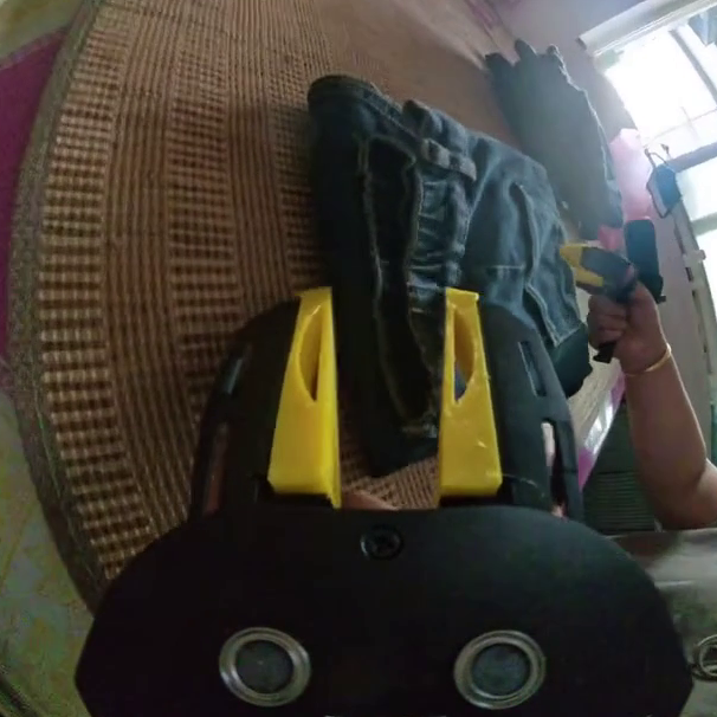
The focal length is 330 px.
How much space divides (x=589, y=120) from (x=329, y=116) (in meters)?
0.640

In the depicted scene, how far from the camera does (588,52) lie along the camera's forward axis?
905mm

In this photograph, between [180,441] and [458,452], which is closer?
[458,452]

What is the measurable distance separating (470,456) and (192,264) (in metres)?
0.159

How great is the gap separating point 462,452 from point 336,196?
16.4 centimetres

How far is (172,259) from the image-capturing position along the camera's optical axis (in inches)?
6.06

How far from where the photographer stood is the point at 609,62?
93.5 cm

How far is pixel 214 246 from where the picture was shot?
6.62 inches

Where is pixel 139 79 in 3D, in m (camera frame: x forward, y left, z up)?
(0.135, 0.146, 0.160)

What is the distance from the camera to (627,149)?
83.7 centimetres

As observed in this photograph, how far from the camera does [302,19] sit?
21.7cm

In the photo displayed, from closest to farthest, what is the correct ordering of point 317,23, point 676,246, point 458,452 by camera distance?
point 458,452
point 317,23
point 676,246

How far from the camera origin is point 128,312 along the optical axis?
5.50 inches

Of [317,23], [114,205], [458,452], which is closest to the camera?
[458,452]

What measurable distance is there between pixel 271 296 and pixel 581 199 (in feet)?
2.407

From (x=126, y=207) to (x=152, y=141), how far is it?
4.6cm

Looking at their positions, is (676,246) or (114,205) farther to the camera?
(676,246)

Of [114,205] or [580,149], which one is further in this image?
[580,149]

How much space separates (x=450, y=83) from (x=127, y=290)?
1.643 ft

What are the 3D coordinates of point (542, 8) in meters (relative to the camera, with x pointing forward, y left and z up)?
(0.910, -0.933, 1.769)

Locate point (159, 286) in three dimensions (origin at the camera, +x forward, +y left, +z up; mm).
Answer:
(149, 100, 31)

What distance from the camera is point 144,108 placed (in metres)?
0.140

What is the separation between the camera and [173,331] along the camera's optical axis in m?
0.153
